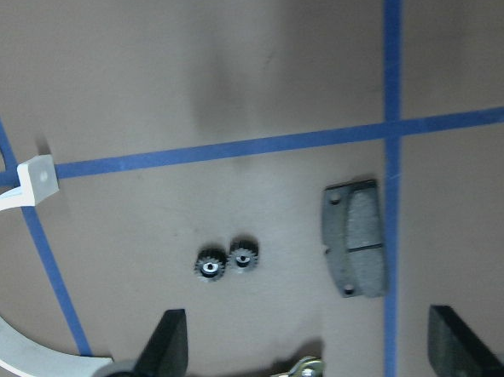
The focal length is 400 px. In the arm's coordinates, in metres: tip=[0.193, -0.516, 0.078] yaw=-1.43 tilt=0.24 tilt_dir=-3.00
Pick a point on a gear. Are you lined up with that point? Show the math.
Gear: at (212, 259)
Where the gripper would land: (293, 202)
Offset right in the picture ≈ -0.056 m
Offset up in the picture ≈ -0.040 m
Picture right, in the arm's axes = (cos(yaw), sin(yaw)) = (cos(-1.43), sin(-1.43)) = (0.140, -0.990)
Picture up, in the arm's axes = (-sin(yaw), cos(yaw)) = (0.990, 0.140)
Move = offset right * picture right + offset up * picture up = -0.056 * (0.140, -0.990) + (-0.040) * (0.990, 0.140) = (-0.047, 0.050) m
Goal = tip + move = (0.193, -0.516) + (-0.047, 0.050) = (0.146, -0.466) m
Distance to move = sqrt((-0.047)^2 + 0.050^2) = 0.069 m
Lined up (within 0.02 m)? 0.069 >= 0.02, so no
